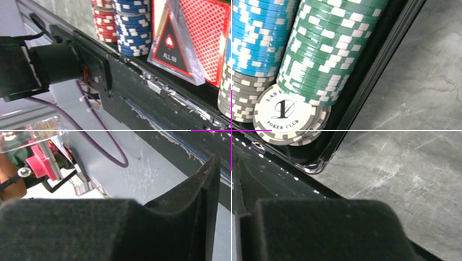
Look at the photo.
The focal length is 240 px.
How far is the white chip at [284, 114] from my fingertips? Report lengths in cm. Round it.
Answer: 5 centimeters
